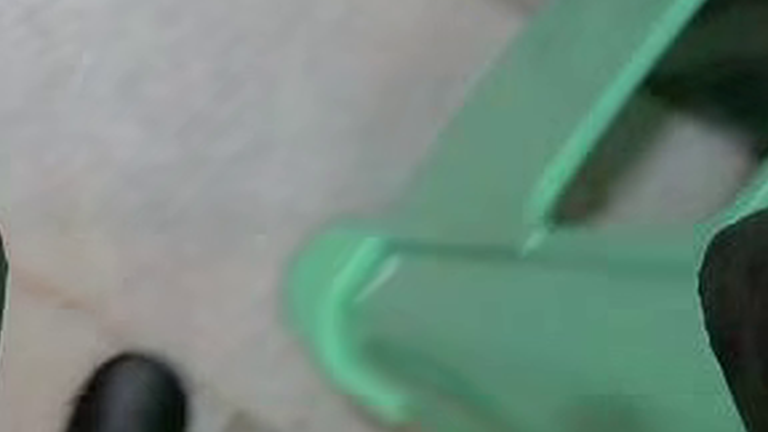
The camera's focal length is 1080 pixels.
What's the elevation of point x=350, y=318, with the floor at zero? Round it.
It's 6 inches up.
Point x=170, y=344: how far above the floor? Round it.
It's 0 inches up.
